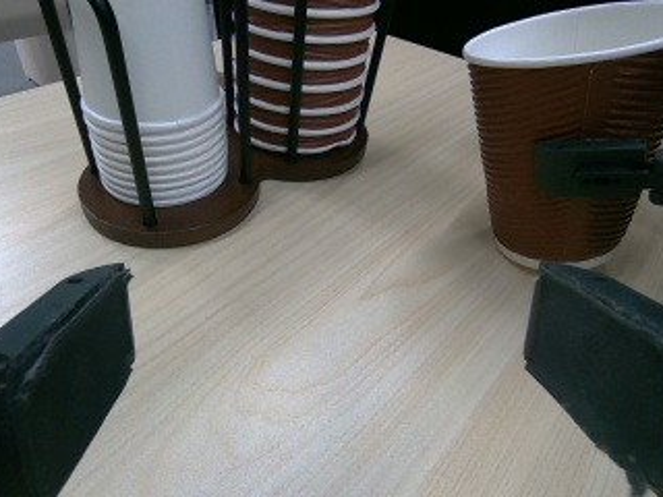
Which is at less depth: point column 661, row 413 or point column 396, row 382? point column 661, row 413
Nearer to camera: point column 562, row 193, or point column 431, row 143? point column 562, row 193
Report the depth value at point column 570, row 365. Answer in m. 0.084
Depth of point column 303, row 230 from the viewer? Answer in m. 0.261
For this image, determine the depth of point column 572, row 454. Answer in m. 0.180
